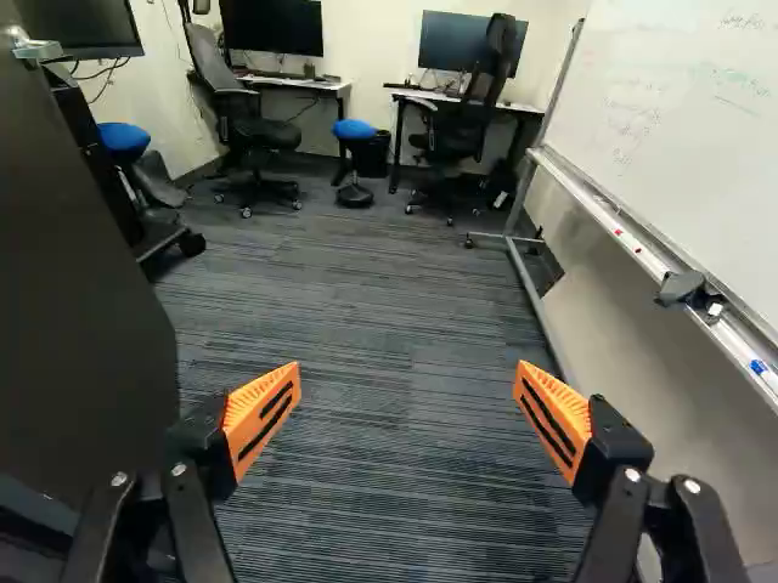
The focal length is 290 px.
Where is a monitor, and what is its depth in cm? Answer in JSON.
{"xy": [258, 24], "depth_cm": 227.3}
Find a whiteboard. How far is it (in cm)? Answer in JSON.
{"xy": [665, 114], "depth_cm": 82.3}
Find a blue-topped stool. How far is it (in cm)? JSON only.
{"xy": [366, 142], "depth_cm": 221.3}
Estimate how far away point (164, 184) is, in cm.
204.8
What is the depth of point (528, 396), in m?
0.165
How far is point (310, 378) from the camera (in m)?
1.167
